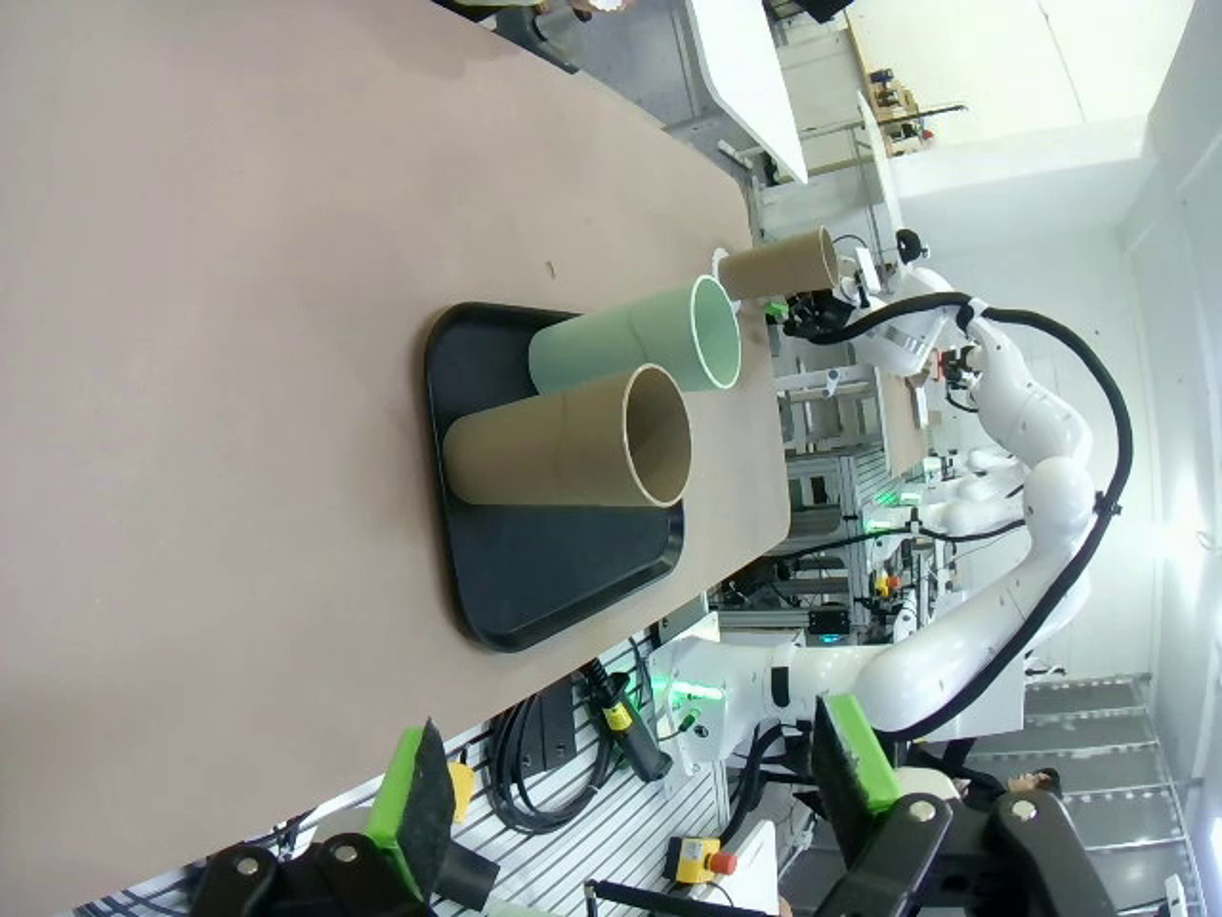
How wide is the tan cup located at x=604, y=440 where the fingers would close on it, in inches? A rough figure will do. Somewhere near 3 inches.
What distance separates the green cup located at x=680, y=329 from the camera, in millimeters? About 477 millimeters from the camera.
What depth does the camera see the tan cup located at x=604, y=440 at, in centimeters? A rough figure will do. Its depth is about 39 centimeters.
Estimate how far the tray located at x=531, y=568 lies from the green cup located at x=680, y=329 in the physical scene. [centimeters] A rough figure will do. approx 22 centimeters
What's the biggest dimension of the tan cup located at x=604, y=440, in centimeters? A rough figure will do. 17 centimeters, roughly.
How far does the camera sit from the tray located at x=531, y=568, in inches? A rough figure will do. Somewhere near 22 inches.
